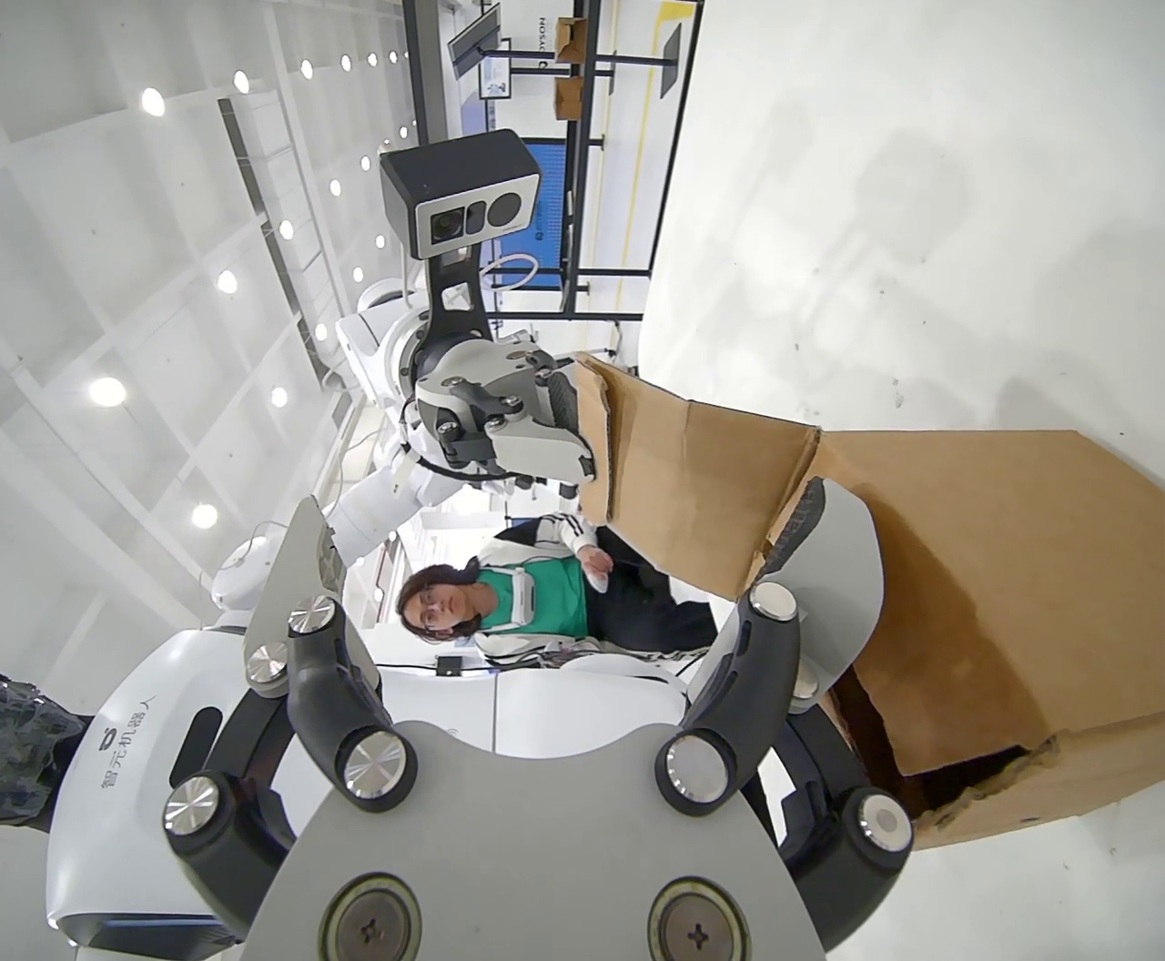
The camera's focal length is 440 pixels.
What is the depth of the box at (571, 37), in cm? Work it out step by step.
Physical size ≈ 9.5 cm
Edge pixels: (571, 17), (571, 63)
Size in the image = 63 - 17 = 46 px
Distance from the camera = focal length * physical size / size in the image = 440 * 9.5 / 46 = 90.9 cm
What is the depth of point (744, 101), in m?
0.29
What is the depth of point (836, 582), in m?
0.08
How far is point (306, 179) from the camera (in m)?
4.18
